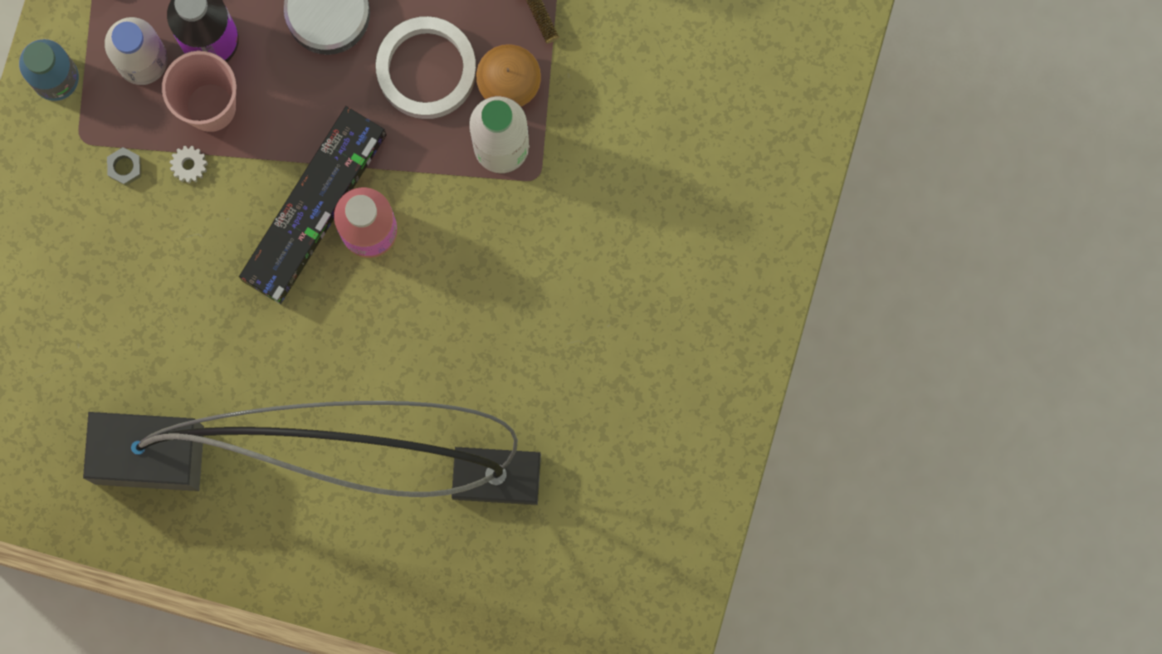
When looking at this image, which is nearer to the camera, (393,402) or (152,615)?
(393,402)

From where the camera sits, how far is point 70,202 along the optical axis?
3.52 meters

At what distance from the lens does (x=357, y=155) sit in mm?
3485

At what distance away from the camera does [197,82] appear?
11.527 ft

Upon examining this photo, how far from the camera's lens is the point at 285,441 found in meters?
3.49

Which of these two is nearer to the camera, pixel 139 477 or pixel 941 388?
pixel 139 477

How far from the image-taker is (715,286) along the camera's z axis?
3.51 meters

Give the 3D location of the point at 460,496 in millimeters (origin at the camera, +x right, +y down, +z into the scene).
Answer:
(-119, 168, 3450)

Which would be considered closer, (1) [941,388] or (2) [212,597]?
(2) [212,597]

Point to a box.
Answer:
(312, 205)

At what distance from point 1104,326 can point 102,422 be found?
1.40 meters

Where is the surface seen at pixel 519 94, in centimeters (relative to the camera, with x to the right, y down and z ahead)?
(-6.2, -23.2, 347.9)

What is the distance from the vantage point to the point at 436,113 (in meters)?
3.50

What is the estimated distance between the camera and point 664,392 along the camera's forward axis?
11.471 ft

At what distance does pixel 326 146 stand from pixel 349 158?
25mm

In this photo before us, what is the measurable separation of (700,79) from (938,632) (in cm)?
96.9

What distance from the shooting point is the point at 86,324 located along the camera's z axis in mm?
3506

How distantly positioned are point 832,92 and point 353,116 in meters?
0.48
